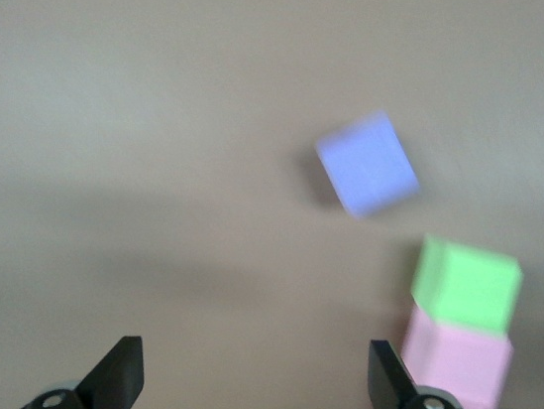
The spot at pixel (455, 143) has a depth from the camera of thirty-five centimetres.
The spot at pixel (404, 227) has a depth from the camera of thirty-six centimetres.
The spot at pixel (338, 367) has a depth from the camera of thirty-seven centimetres.
